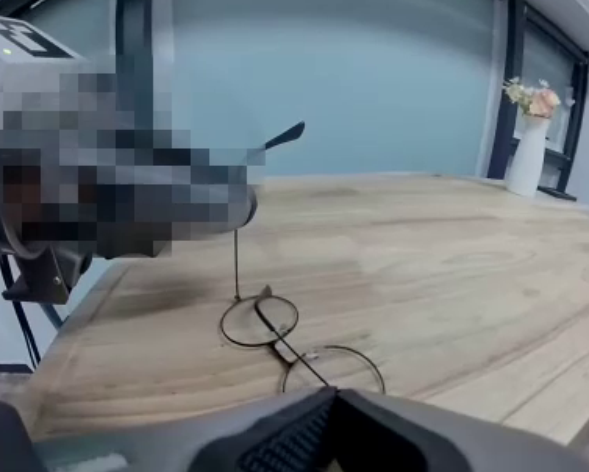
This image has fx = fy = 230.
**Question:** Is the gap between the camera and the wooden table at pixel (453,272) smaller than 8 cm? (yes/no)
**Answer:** No.

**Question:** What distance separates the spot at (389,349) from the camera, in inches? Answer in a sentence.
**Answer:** The spot at (389,349) sits 5.0 in from the camera.

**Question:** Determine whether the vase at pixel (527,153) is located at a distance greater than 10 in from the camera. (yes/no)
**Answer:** Yes.

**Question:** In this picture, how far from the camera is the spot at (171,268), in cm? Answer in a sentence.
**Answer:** The camera sees the spot at (171,268) at a depth of 24.0 cm.

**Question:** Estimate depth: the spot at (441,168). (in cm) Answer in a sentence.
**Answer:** Seen from the camera, the spot at (441,168) lies at a depth of 110.3 cm.

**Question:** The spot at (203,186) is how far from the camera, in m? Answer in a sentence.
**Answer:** Relative to the camera, the spot at (203,186) sits at a depth of 0.119 m.

